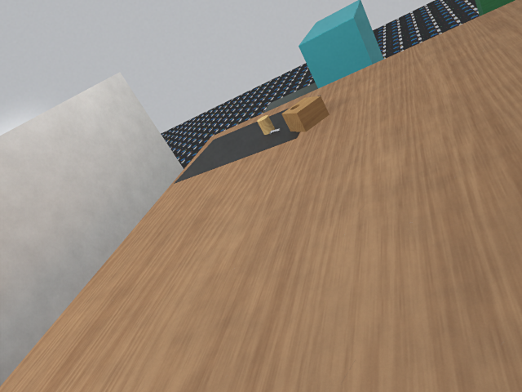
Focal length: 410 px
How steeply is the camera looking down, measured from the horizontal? 22°.
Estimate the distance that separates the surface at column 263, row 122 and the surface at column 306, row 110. 18.0 cm.
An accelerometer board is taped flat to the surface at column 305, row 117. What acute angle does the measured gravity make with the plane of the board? 0°.
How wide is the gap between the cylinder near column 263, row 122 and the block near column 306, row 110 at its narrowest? 9.6 cm.
